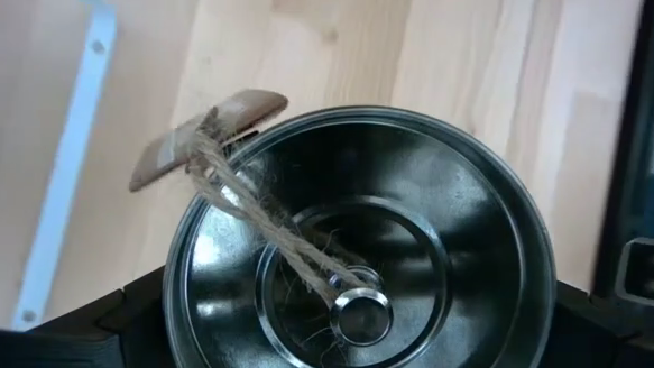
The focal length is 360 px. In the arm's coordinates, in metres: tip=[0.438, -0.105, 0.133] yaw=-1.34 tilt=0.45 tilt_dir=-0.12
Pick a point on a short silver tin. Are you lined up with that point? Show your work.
Short silver tin: at (359, 251)
Spot straight below the gripper: (339, 262)
Gap right in the image: about -0.001 m
Gap up in the image: about 0.004 m
Image right, in the arm's axes = (cos(yaw), sin(yaw)) = (cos(-1.34), sin(-1.34)) = (0.229, -0.973)
Image up, in the arm's axes = (-sin(yaw), cos(yaw)) = (0.973, 0.229)
Move = gap right * image right + gap up * image up = -0.001 * (0.229, -0.973) + 0.004 * (0.973, 0.229) = (0.004, 0.002) m
New position = tip + move = (0.438, -0.105) + (0.004, 0.002) = (0.442, -0.103) m
Distance to move = sqrt(0.004^2 + 0.002^2) = 0.004 m
Lined up (within 0.02 m)? 0.004 < 0.02, so yes
